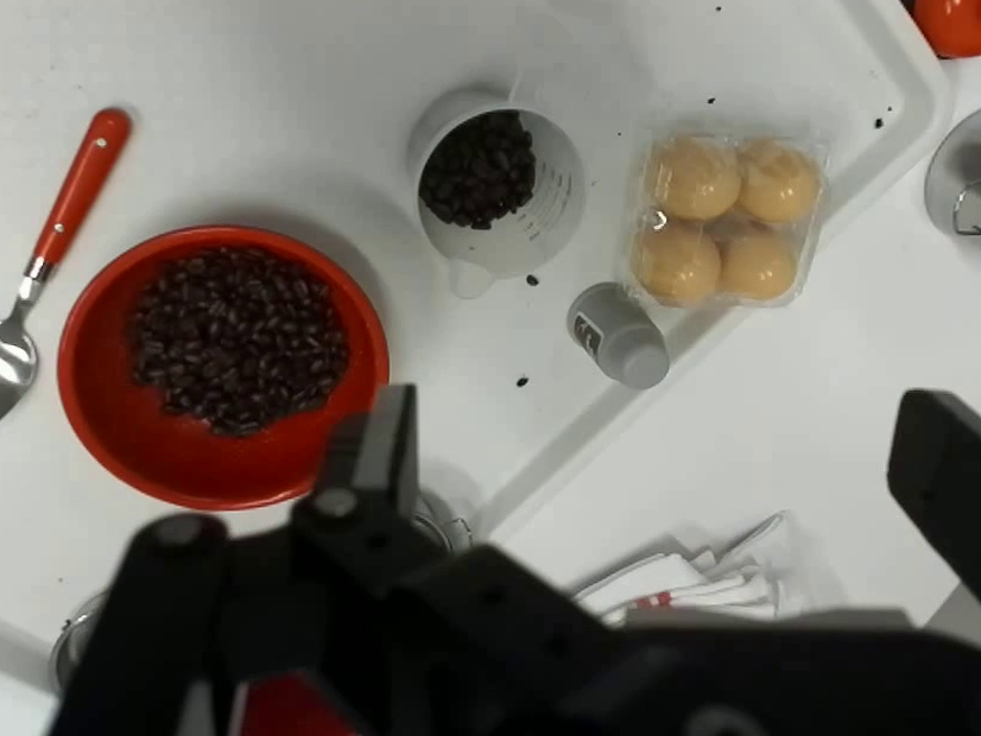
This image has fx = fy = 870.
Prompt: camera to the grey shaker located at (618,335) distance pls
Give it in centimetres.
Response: About 50.4 centimetres

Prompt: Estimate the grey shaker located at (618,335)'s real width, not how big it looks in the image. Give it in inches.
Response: About 1.7 inches

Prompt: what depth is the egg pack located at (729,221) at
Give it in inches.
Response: About 19.8 inches

